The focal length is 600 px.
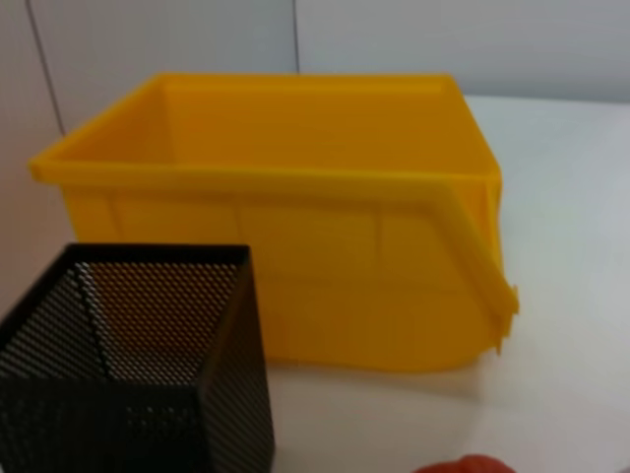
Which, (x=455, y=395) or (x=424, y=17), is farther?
(x=424, y=17)

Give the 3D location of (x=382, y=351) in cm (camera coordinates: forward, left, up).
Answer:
(30.5, -3.7, -5.7)

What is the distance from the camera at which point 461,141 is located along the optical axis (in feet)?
1.19

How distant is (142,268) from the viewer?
0.23 metres

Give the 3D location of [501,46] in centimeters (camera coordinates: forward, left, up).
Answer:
(68.1, -21.7, 21.6)

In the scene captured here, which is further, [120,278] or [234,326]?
[120,278]

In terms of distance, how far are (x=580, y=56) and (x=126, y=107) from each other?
529 mm

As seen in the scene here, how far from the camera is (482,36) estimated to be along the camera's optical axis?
2.236 ft

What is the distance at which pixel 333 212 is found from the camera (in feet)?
0.85

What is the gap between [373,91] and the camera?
356mm

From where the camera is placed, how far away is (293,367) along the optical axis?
0.32 m

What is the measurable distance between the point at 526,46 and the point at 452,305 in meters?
0.50

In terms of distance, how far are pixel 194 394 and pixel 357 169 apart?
9.51 inches

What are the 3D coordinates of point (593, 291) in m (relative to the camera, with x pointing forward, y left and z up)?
(0.363, -0.170, -0.031)

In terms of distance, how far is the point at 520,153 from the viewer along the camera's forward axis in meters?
0.53

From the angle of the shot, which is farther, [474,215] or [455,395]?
[474,215]

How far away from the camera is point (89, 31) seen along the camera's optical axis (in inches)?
15.95

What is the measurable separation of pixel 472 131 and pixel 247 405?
0.729 feet

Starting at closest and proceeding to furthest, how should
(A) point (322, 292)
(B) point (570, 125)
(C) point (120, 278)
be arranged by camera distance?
(C) point (120, 278) < (A) point (322, 292) < (B) point (570, 125)

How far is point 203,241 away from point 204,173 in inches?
1.51

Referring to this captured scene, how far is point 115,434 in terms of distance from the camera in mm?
179

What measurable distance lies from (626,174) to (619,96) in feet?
0.74

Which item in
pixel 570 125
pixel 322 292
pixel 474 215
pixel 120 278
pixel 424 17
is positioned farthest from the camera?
pixel 424 17
